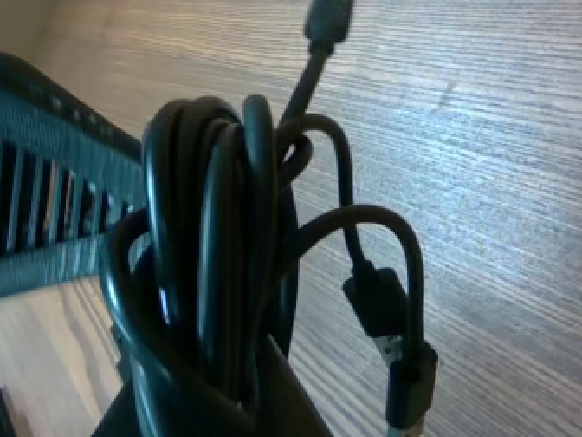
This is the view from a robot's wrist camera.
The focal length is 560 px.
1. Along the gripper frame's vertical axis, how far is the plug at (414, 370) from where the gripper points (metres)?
down by 0.037
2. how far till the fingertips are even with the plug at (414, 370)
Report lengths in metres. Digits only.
0.033
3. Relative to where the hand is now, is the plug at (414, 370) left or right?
right
